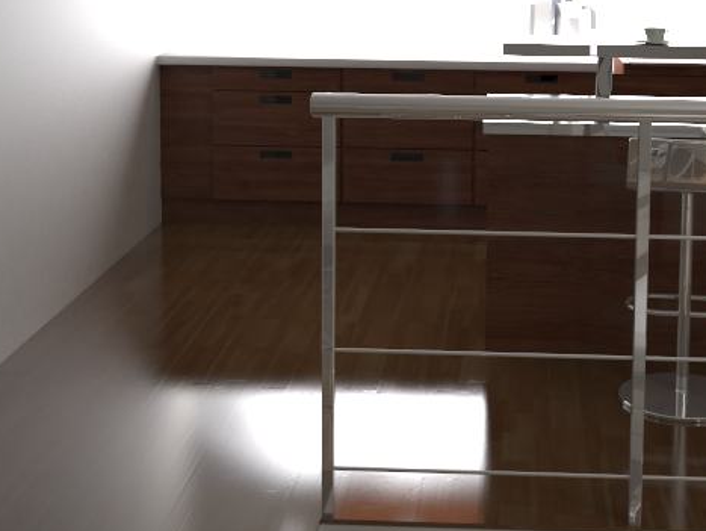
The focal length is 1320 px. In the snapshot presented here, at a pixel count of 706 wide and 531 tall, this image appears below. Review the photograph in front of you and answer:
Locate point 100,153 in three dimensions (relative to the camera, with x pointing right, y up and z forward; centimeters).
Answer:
(-101, 46, 543)

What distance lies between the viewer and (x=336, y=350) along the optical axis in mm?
3326

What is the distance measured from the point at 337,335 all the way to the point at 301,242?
1.31 meters

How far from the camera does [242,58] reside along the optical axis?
20.0 ft

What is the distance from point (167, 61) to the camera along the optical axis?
242 inches

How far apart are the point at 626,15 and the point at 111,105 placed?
8.60 ft

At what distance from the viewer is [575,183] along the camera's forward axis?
14.5 ft

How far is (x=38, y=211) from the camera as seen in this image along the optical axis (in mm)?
4781

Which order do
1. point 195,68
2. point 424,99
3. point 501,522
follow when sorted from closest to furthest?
point 424,99 < point 501,522 < point 195,68

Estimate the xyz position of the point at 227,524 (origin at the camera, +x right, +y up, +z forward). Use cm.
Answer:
(-30, -61, 340)

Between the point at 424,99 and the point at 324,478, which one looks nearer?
the point at 424,99

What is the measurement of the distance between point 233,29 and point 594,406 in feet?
11.1

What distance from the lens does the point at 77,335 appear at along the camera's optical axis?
4.81 metres

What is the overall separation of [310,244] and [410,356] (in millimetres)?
1553

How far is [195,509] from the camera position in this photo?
3480mm

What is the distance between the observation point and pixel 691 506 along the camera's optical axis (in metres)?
3.43

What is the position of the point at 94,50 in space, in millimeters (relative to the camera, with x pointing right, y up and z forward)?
(-1022, 849, 5265)

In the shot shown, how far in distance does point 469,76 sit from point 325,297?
2966mm

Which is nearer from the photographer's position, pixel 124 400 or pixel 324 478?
pixel 324 478

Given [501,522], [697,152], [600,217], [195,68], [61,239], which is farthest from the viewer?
[195,68]

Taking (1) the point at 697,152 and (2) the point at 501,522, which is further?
(1) the point at 697,152

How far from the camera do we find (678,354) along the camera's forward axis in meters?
4.09

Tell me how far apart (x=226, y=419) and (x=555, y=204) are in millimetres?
1286
